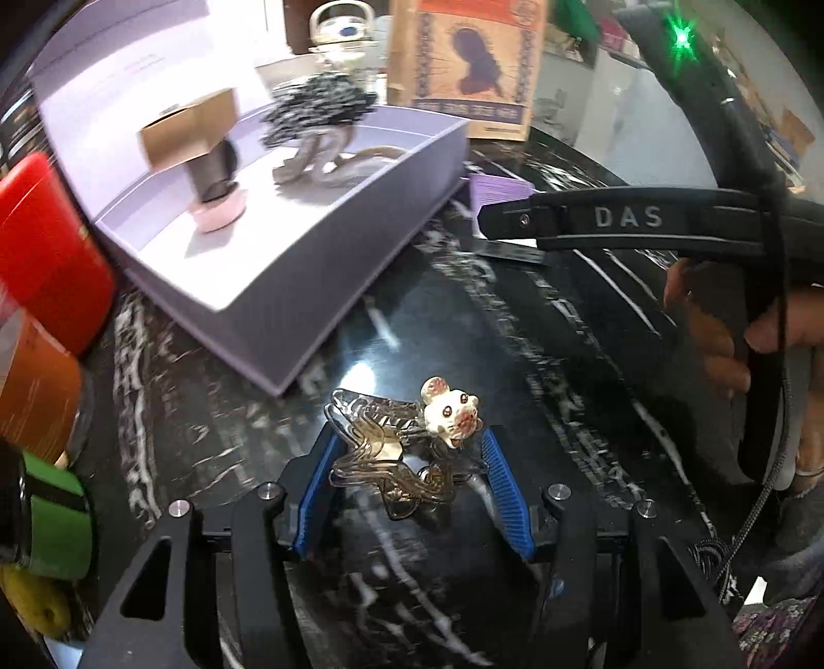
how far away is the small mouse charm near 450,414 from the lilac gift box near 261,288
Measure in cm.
approx. 7.7 centimetres
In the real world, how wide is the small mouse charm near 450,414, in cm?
approx. 2.1 centimetres
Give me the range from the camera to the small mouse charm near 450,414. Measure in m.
approx. 0.099 metres
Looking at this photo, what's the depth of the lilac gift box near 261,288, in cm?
approx. 10.0 centimetres
